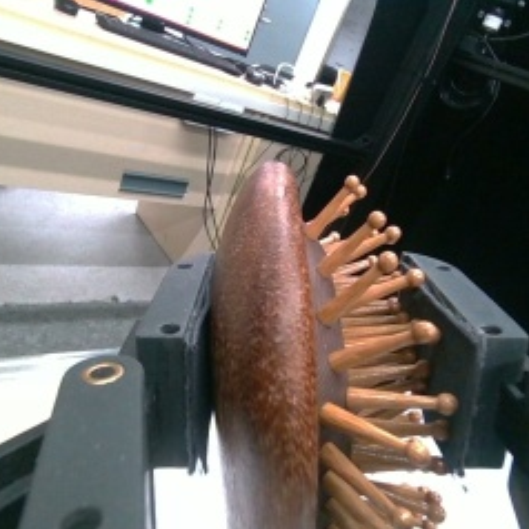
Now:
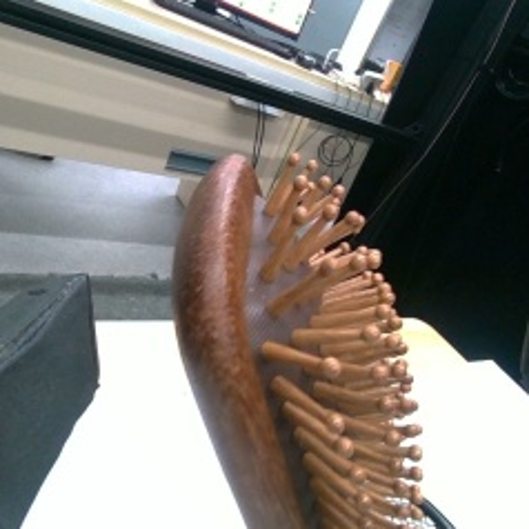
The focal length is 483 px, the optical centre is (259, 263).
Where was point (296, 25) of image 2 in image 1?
[245, 41]
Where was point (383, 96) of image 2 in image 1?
[334, 106]
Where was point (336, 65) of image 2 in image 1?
[288, 78]
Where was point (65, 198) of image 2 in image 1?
[20, 224]
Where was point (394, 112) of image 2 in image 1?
[343, 125]
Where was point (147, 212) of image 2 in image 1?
[106, 232]
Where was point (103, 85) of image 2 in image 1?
[49, 111]
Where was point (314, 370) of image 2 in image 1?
moved
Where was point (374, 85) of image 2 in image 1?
[325, 97]
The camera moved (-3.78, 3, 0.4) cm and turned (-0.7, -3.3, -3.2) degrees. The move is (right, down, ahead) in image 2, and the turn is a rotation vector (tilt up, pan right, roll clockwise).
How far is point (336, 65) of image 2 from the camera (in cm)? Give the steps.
Same point in image 1: (288, 78)
Lens distortion: small
Corrected for the turn = (288, 78) rotated by (0.7, 3.3, 3.2) degrees = (327, 73)
Parallax in x = 327 - 336 = -9 px, too small to triangulate
Depth ≈ 166.7 cm
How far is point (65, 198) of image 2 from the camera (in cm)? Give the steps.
Same point in image 1: (20, 224)
Lens distortion: small
Corrected for the turn = (20, 224) rotated by (0.7, 3.3, 3.2) degrees = (56, 207)
Parallax in x = 56 - 65 = -9 px, too small to triangulate
Depth ≈ 169.9 cm
